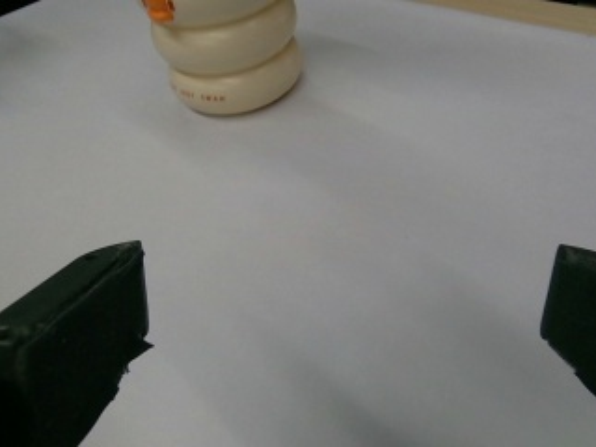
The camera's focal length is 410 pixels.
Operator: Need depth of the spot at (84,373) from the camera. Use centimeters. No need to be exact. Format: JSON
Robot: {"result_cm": 6}
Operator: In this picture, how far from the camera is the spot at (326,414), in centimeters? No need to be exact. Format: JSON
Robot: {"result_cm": 16}
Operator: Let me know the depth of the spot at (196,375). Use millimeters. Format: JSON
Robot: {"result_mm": 177}
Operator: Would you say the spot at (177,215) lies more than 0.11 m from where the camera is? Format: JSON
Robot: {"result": true}
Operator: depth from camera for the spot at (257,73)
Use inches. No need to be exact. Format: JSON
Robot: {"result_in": 11}
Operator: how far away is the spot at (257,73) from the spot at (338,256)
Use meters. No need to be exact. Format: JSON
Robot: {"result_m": 0.15}
